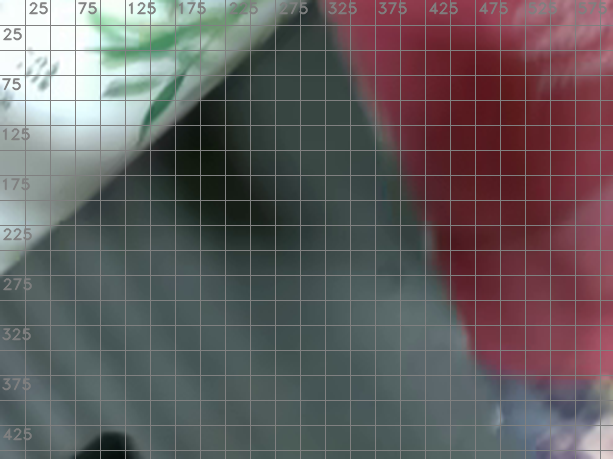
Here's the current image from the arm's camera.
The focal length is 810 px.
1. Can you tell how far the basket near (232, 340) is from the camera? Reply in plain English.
The camera sees the basket near (232, 340) at a depth of 20 centimetres.
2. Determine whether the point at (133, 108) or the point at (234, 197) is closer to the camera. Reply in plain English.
The nearer to the camera, of the point at (133, 108) and the point at (234, 197), is the point at (133, 108).
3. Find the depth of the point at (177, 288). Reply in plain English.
From the lens, the point at (177, 288) is about 20 centimetres away.
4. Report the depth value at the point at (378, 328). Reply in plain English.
The range from the camera to the point at (378, 328) is 19 centimetres.
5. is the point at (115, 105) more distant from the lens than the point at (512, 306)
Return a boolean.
true
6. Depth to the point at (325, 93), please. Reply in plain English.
The depth of the point at (325, 93) is 18 centimetres.
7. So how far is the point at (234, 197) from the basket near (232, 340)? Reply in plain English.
The basket near (232, 340) lies at a distance from the point at (234, 197) of about 4 centimetres.
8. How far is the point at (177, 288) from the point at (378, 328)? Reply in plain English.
The actual distance between the point at (177, 288) and the point at (378, 328) is close to 5 centimetres.
